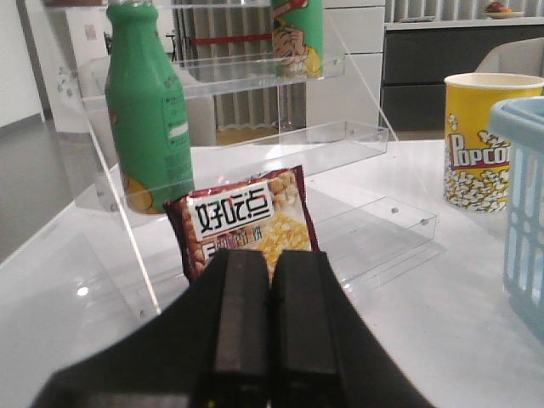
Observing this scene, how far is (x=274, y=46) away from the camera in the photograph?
1.743 feet

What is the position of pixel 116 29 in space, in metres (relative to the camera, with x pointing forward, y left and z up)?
(0.335, 0.124, 0.124)

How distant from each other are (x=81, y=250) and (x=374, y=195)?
42.8 centimetres

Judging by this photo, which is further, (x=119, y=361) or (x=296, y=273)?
(x=296, y=273)

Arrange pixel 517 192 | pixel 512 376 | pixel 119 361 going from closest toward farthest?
1. pixel 119 361
2. pixel 512 376
3. pixel 517 192

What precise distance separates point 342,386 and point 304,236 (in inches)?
13.59

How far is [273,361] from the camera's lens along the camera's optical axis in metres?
0.075

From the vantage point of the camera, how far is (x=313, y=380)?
0.069 metres

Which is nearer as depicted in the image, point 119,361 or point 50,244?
point 119,361

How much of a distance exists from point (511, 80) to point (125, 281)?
552 mm

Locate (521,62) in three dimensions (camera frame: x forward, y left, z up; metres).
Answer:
(1.566, -0.927, 0.457)

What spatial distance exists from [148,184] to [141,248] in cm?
18.6

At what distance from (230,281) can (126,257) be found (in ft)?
1.471

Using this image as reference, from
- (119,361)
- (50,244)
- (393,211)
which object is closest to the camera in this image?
(119,361)

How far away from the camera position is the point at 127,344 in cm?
7.0

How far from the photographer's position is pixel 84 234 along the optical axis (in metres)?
0.568

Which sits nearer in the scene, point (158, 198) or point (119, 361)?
point (119, 361)

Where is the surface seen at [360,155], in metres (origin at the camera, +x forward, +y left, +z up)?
(0.516, -0.109, 0.036)

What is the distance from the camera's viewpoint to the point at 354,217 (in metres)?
0.588

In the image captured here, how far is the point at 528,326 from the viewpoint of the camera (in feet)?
1.211

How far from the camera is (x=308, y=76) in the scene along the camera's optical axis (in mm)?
536

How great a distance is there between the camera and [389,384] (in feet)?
0.225
